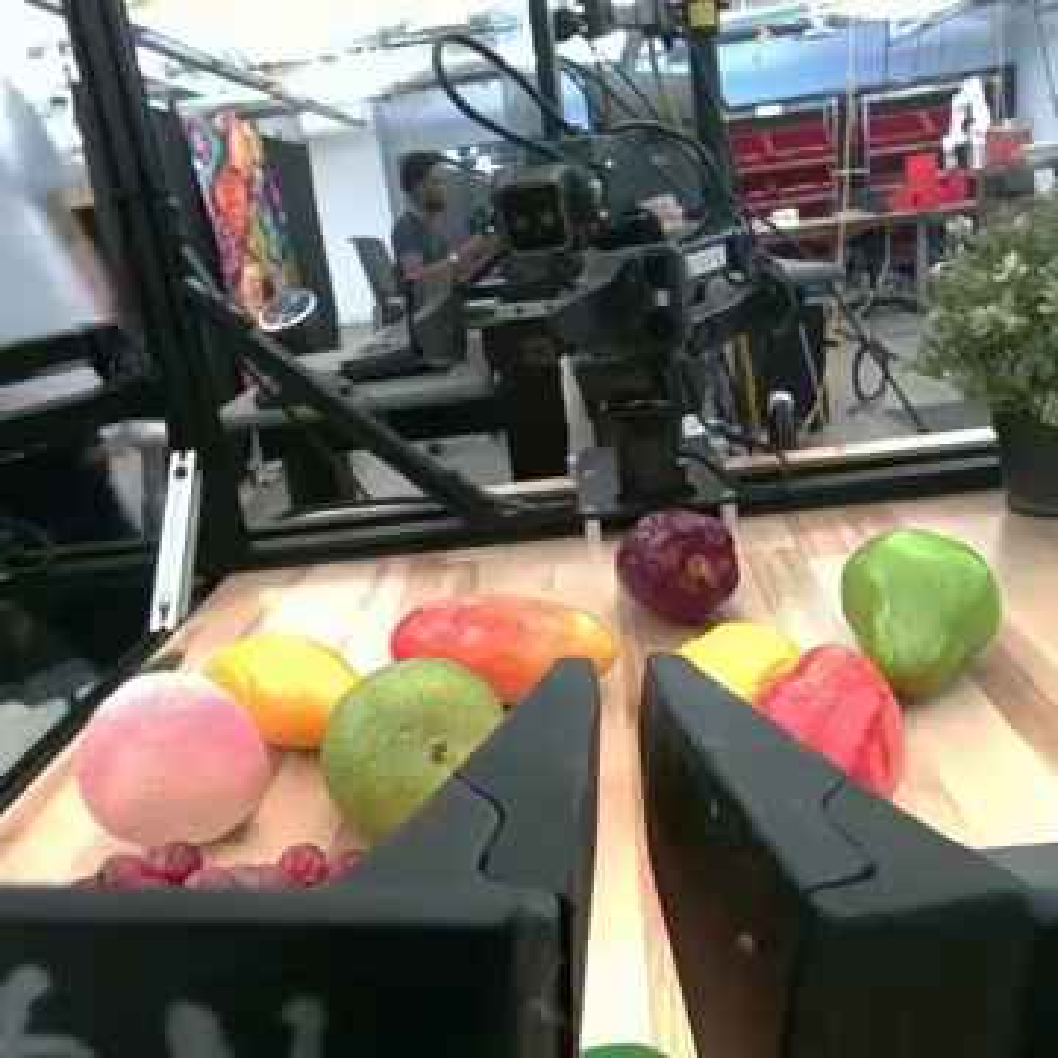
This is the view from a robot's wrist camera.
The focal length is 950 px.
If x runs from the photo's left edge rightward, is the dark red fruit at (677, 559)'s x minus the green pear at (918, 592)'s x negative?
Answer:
yes
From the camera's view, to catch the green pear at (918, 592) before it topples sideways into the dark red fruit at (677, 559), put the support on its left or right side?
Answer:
left
